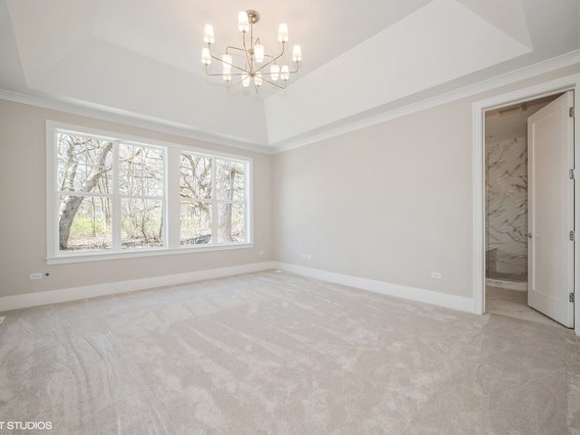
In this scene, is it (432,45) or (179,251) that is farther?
(179,251)

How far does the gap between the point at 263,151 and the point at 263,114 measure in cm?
98

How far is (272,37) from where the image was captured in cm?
338

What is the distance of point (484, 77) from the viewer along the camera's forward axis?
3.08m

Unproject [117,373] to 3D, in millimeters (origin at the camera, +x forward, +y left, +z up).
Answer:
(2090, 1298, -1178)

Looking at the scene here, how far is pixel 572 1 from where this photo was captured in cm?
206

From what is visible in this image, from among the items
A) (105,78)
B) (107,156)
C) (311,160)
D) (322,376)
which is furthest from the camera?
(311,160)

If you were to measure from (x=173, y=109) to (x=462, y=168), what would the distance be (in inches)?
168

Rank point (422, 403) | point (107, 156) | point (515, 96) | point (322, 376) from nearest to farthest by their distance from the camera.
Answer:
point (422, 403) < point (322, 376) < point (515, 96) < point (107, 156)

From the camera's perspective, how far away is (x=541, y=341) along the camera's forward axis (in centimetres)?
251

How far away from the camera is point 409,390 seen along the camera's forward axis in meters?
1.83

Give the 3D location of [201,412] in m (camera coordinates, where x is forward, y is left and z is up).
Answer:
(1.66, 0.53, -1.17)

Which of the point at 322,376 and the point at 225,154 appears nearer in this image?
the point at 322,376

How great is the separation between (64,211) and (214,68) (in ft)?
10.0

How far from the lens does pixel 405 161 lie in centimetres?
397

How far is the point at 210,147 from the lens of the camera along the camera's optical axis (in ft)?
17.7

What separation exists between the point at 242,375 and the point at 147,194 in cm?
378

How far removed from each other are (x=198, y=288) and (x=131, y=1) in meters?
3.82

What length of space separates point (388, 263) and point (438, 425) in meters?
2.76

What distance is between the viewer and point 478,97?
328cm

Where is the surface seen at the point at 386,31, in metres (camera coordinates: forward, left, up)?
(3.23, -1.15, 2.21)

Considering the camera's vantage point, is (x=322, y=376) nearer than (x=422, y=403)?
No

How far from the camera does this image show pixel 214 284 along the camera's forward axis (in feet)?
16.0
